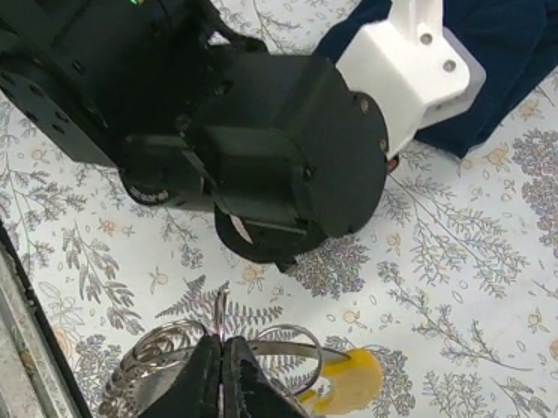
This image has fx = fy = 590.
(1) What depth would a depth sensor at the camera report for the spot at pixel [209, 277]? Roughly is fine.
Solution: About 44 centimetres.
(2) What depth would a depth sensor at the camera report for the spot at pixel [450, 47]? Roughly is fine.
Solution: About 31 centimetres.
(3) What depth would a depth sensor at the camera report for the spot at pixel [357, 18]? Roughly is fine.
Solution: About 54 centimetres.
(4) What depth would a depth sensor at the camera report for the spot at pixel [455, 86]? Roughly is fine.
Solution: About 30 centimetres.
